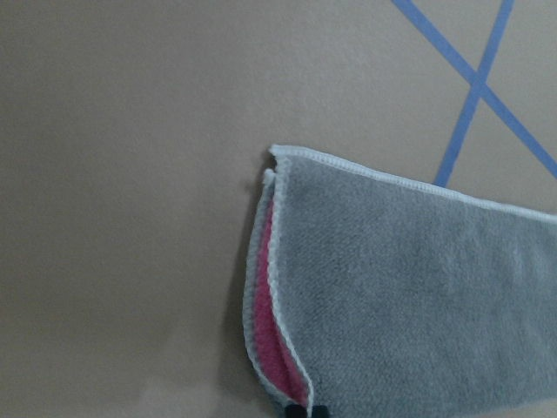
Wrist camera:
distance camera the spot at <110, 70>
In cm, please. about 14.5 centimeters
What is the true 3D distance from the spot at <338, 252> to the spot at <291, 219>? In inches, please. about 1.1 inches
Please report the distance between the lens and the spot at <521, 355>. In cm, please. about 24.8 centimeters
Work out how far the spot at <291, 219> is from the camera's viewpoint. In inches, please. about 7.0 inches
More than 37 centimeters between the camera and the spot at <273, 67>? no
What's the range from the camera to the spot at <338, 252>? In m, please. about 0.187 meters
